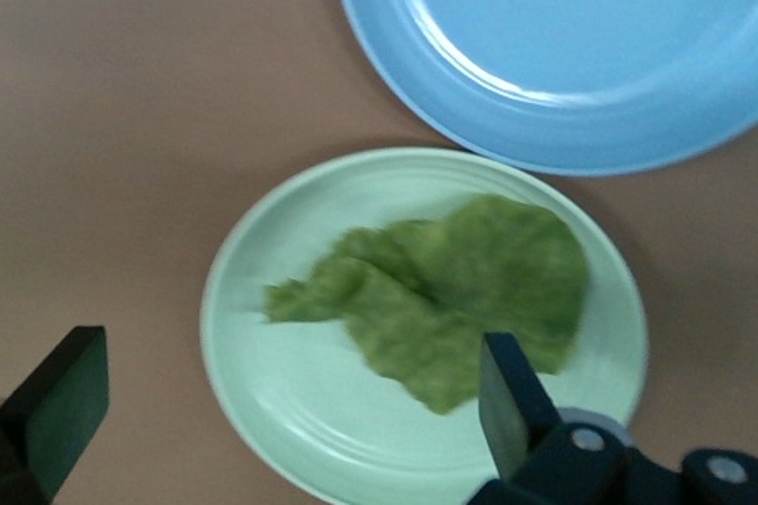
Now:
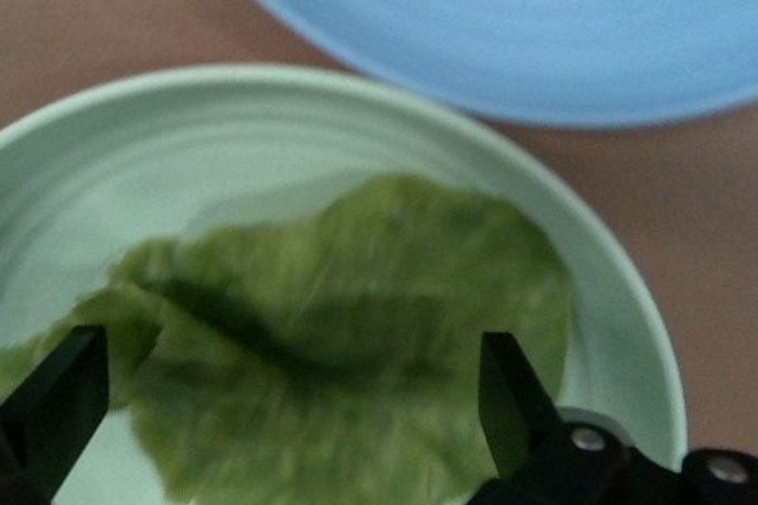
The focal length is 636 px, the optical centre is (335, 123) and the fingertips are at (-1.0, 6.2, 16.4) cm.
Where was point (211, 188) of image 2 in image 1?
[386, 201]
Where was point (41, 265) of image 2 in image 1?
[297, 241]
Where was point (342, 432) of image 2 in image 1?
[458, 331]
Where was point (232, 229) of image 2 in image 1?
[399, 223]
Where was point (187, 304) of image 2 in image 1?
[376, 264]
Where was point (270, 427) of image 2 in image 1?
[421, 328]
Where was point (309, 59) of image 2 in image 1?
[443, 142]
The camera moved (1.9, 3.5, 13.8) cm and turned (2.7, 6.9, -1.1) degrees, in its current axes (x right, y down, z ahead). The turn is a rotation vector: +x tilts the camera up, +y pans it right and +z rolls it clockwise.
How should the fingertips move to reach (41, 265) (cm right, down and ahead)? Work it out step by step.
Same point in image 1: (297, 241)
Lens distortion: small
With the camera's turn undone = (297, 241) rotated by (-2.7, -6.9, 1.1) degrees = (216, 273)
Parallax in x = 216 - 41 = 175 px
Pixels from centre = 216 - 335 = -119 px
Depth = (focal length · move right - pixels from centre · move ahead) / parallax = (636 · 1.9 - (-119) · 13.8) / 175 = (1208.4 - (-1642.2)) / 175 = 2850.6 / 175 = 16.3 cm
Right of the camera = (x - centre x) · depth / focal length = (41 - 335) · 16.3 / 636 = -7.5 cm
Down from the camera = (y - centre y) · depth / focal length = (265 - 123) · 16.3 / 636 = 3.6 cm
Offset = (right, down, depth) - fingertips = (-7.5, 3.6, 16.3) - (-1.0, 6.2, 16.4) = (-6.5, -2.6, -0.1) cm
Between the fingers? no
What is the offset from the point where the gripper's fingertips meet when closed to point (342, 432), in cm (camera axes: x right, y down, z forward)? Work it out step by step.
Same point in image 1: (458, 331)
Lens distortion: small
With the camera's turn undone = (458, 331) rotated by (-2.7, -6.9, 1.1) degrees = (377, 363)
Parallax in y = 363 - 432 = -69 px
Pixels from centre = 363 - 123 = 240 px
Depth = (focal length · move down - pixels from centre · move ahead) / parallax = (636 · 3.5 - 240 · 13.8) / (-69) = (2226 - 3312) / (-69) = -1086 / (-69) = 15.7 cm
Right of the camera = (x - centre x) · depth / focal length = (342 - 335) · 15.7 / 636 = 0.2 cm
Down from the camera = (y - centre y) · depth / focal length = (432 - 123) · 15.7 / 636 = 7.6 cm
Offset = (right, down, depth) - fingertips = (0.2, 7.6, 15.7) - (-1.0, 6.2, 16.4) = (1.2, 1.4, -0.7) cm
Between the fingers? maybe
